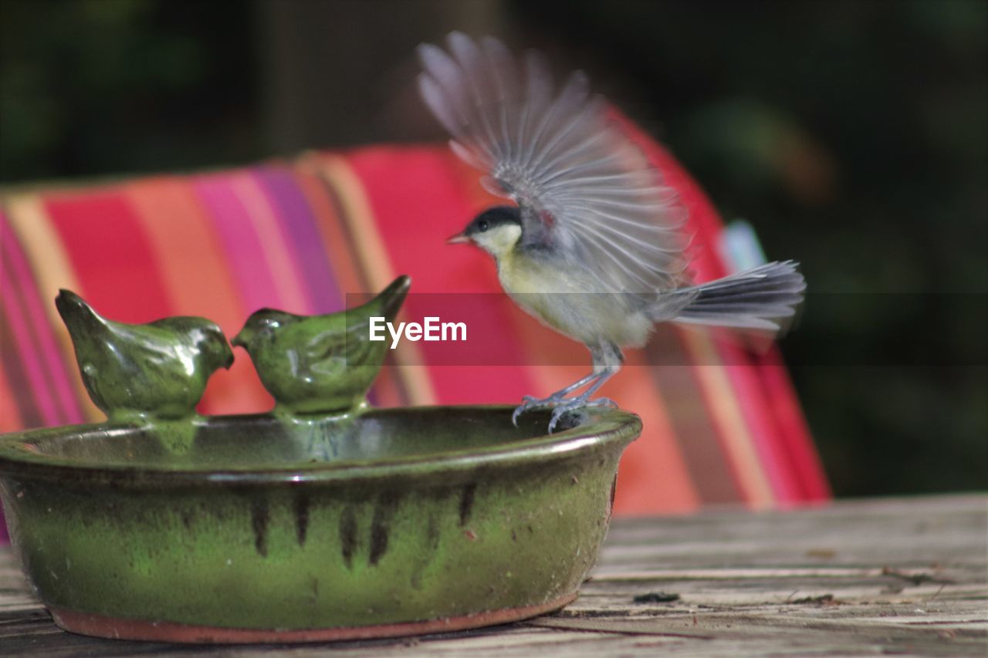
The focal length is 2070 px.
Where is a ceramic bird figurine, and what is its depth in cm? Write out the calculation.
Location: (144, 362)
Edges: (73, 342), (229, 366)
Apparent size = sqrt((229 - 73)^2 + (366 - 342)^2) = 158 px
Actual size ≈ 5.8 cm
Depth = focal length * actual size / apparent size = 2070 * 5.8 / 158 = 76.0 cm
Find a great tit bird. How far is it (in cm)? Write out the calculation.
Location: (581, 214)
Edges: (430, 45), (756, 329)
Apparent size = sqrt((756 - 430)^2 + (329 - 45)^2) = 432 px
Actual size ≈ 16.1 cm
Depth = focal length * actual size / apparent size = 2070 * 16.1 / 432 = 77.1 cm
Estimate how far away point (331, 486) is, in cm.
67.7
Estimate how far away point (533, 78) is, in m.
0.73
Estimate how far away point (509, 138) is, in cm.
75.0
